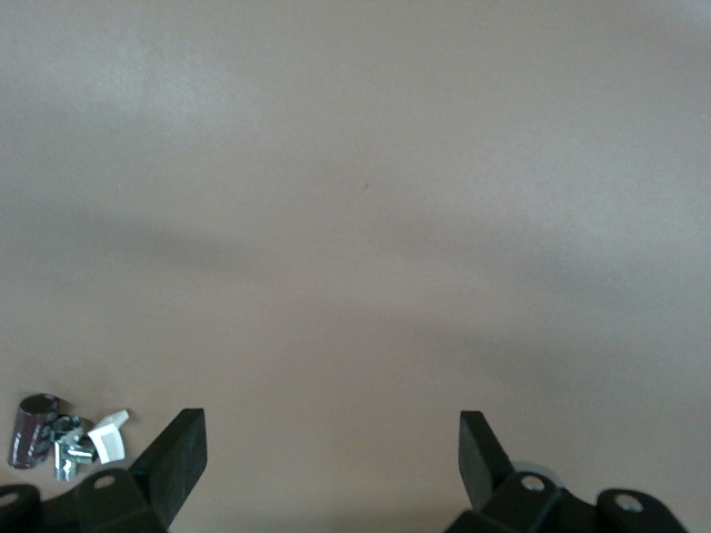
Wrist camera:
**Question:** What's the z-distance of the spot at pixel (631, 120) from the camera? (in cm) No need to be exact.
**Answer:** 36 cm

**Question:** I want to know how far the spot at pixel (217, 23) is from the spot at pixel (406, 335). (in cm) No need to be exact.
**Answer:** 30 cm

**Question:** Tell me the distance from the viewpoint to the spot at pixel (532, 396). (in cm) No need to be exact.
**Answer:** 41 cm

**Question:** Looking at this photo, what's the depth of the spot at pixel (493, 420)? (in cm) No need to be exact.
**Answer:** 42 cm

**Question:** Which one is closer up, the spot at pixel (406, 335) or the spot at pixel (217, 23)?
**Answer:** the spot at pixel (217, 23)

